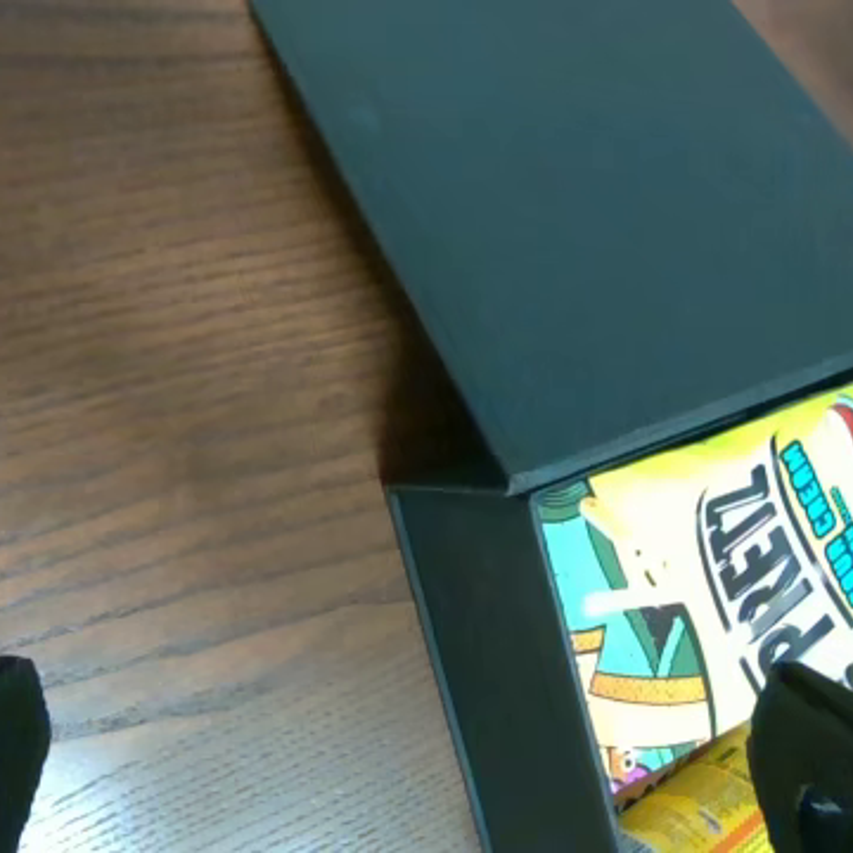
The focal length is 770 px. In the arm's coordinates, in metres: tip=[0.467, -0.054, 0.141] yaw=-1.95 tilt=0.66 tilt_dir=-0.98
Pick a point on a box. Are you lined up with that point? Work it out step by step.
Box: at (666, 268)
Spot straight below the gripper: (192, 572)
Gap right in the image ≈ 0.123 m
Gap up in the image ≈ 0.091 m
Image right, in the arm's axes = (cos(yaw), sin(yaw)) = (cos(-1.95), sin(-1.95)) = (-0.370, -0.929)
Image up, in the arm's axes = (-sin(yaw), cos(yaw)) = (0.929, -0.370)
Move = gap right · image right + gap up · image up = 0.123 · (-0.370, -0.929) + 0.091 · (0.929, -0.370) = (0.039, -0.148) m
New position = tip + move = (0.467, -0.054) + (0.039, -0.148) = (0.506, -0.202) m
Distance to move = √(0.039² + (-0.148)²) = 0.153 m
Lined up (within 0.02 m)? 0.153 ≥ 0.02, so no
